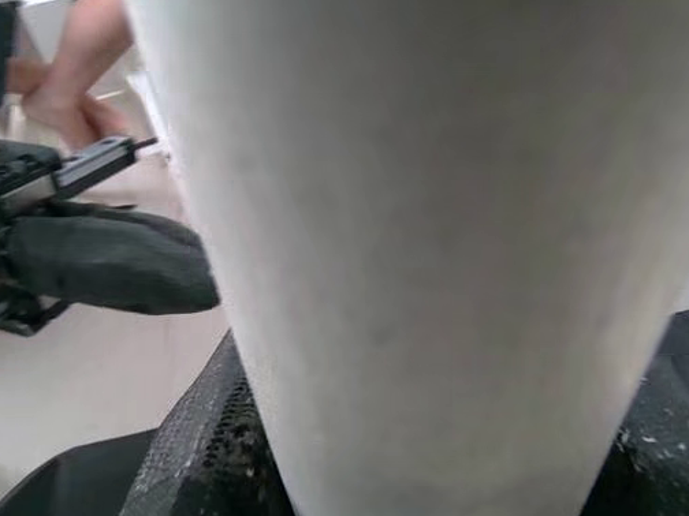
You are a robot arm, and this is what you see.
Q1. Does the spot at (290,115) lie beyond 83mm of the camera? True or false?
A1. false

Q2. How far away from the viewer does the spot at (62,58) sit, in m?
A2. 0.954m

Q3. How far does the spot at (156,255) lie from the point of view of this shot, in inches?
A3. 7.0in

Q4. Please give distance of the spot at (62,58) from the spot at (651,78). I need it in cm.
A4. 109.6cm

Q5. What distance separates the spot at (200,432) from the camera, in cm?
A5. 6.5cm

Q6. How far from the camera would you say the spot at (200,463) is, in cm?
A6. 6.2cm

